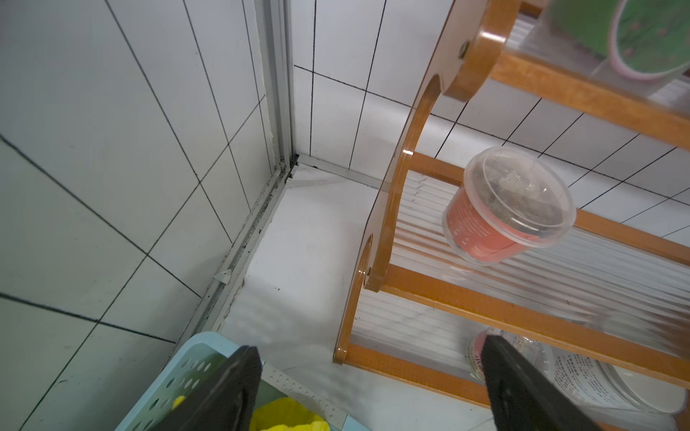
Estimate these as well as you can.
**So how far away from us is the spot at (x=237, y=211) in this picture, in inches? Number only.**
14.0

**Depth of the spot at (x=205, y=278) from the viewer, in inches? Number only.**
12.7

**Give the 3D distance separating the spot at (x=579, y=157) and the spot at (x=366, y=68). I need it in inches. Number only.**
12.1

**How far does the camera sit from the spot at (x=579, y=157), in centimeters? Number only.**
32.8

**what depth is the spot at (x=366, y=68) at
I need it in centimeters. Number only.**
30.9

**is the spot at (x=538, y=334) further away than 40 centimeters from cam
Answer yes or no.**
no

